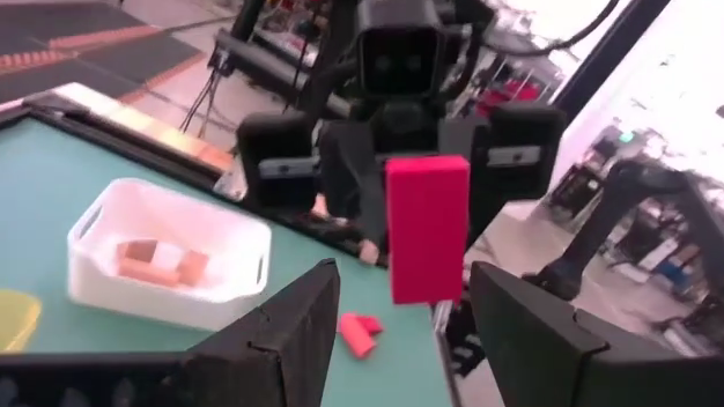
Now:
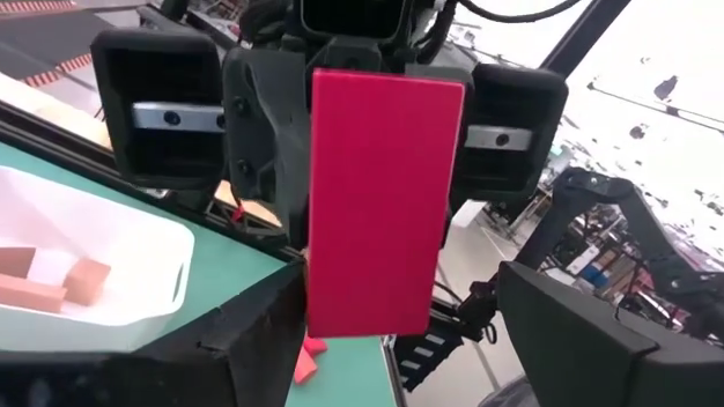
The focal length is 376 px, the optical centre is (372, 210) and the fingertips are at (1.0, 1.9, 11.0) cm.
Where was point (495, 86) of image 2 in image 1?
[507, 121]
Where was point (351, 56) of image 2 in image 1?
[399, 115]
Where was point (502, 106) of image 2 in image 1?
[515, 132]
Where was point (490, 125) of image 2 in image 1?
[507, 146]
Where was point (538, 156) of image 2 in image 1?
[545, 168]
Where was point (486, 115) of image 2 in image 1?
[503, 138]
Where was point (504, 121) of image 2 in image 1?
[518, 142]
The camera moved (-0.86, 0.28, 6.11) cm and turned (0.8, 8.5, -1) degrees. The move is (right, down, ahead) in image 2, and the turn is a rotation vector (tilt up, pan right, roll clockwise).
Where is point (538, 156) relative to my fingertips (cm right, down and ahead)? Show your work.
In image 1: (545, 168)
Lens distortion: small
Corrected for the turn = (545, 168) rotated by (-0.8, -8.5, 1) degrees = (482, 178)
Disparity in x = 482 - 538 = -56 px
Pixels from centre = 482 - 372 = 110 px
Depth = (focal length · move right - pixels from centre · move ahead) / disparity = (376 · (-0.86) - 110 · 6.11) / (-56) = (-323.36 - 672.1) / (-56) = -995.46 / (-56) = 17.8 cm
Right of the camera = (x - centre x) · depth / focal length = (538 - 372) · 17.8 / 376 = 7.9 cm
Down from the camera = (y - centre y) · depth / focal length = (156 - 210) · 17.8 / 376 = -2.6 cm
From the fingertips = (right, down, depth) - fingertips = (7.9, -2.6, 17.8) - (1.0, 1.9, 11.0) = (6.9, -4.5, 6.8) cm
Between the fingers? no
